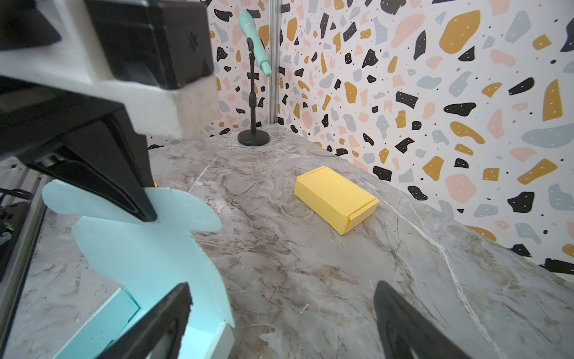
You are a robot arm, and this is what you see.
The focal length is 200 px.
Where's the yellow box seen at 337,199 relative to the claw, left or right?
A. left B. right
B

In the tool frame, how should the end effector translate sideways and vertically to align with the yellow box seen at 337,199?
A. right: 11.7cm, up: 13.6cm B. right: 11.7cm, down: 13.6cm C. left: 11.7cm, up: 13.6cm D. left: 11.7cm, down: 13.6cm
B

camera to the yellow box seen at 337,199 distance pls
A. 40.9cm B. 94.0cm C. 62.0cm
A

